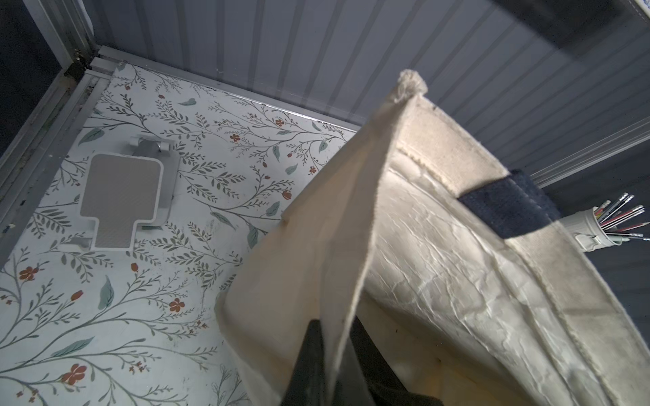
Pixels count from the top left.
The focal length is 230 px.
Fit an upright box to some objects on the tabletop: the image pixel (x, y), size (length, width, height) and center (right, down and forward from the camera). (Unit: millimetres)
- gray tablet stand: [122, 193], [157, 86, 68], [-229, -22, 273] mm

